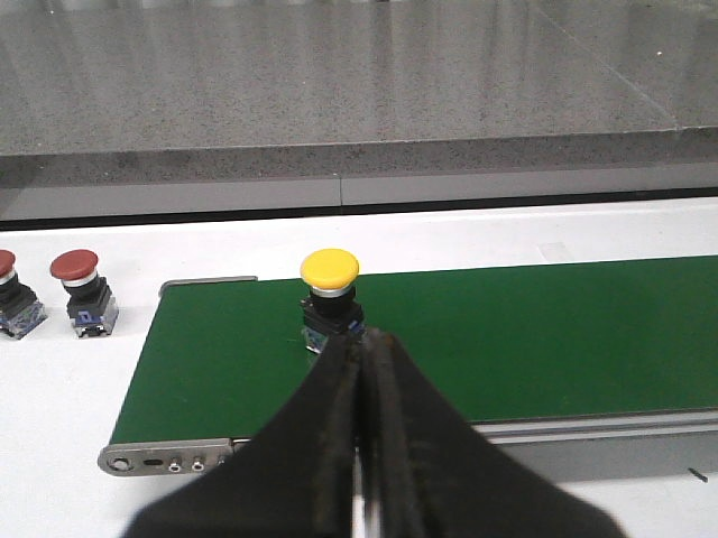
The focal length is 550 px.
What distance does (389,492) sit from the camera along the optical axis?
0.072 metres

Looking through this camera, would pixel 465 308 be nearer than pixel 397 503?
No

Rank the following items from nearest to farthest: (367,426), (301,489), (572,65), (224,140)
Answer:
(301,489)
(367,426)
(224,140)
(572,65)

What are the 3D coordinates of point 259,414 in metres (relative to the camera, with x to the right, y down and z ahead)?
(-0.064, 0.109, 0.352)

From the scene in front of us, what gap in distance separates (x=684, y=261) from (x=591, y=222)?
0.177 m

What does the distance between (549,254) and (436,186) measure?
147 mm

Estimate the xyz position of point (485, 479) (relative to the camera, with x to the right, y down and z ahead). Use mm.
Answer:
(15, 28, 66)

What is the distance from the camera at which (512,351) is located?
0.389 metres

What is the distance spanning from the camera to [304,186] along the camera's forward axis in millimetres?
637

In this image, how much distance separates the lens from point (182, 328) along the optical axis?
1.363 feet

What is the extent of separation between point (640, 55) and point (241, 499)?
913mm

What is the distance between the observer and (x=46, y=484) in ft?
1.277

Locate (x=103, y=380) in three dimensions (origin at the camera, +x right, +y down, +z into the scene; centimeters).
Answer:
(-21.5, 11.5, 46.5)

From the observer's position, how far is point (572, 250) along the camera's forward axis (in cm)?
59.7

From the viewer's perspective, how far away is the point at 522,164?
626 millimetres

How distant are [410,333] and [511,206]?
1.056ft

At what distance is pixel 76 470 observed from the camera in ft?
1.305

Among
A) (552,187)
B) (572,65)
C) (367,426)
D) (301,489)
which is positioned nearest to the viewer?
(301,489)

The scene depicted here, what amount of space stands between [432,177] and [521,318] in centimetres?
26.1

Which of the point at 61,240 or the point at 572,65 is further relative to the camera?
the point at 572,65

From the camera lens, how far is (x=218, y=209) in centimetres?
65.4

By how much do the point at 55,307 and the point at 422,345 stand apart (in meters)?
0.372

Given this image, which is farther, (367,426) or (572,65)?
(572,65)
